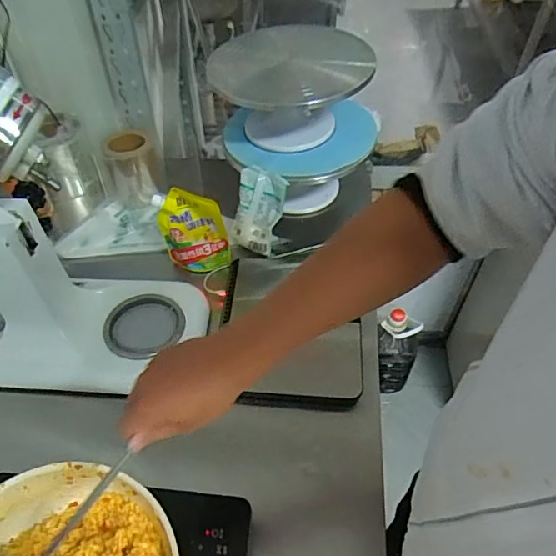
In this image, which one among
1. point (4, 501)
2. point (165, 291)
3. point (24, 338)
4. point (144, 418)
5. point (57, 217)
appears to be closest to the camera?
point (144, 418)

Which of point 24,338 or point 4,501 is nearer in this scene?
point 4,501

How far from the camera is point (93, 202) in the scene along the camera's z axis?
112.6cm

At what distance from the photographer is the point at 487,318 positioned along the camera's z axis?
1.48m

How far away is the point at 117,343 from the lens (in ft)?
2.52

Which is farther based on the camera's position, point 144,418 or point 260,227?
point 260,227

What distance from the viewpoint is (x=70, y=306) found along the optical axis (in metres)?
0.80

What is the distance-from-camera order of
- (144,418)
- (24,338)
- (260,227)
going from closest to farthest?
(144,418), (24,338), (260,227)

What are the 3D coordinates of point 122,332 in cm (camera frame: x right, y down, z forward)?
(-26.0, 9.2, 78.7)

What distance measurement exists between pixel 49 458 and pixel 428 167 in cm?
94.3

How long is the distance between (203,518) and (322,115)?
74.1cm

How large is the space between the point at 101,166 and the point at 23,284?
1.646ft

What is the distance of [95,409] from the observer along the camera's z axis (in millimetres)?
1004

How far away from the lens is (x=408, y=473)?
4.605 ft

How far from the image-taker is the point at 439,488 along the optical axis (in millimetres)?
394

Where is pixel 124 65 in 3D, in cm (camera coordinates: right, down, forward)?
(-38.9, -52.0, 125.3)

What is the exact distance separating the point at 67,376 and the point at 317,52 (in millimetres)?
713

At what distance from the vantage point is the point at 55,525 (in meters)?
0.54

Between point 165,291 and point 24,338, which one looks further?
point 165,291

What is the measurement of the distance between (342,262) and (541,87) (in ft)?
0.56

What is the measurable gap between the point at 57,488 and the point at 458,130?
55.9cm

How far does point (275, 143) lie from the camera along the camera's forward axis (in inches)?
37.24

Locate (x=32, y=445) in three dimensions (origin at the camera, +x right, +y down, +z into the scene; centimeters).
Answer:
(-50.9, 34.8, 94.9)
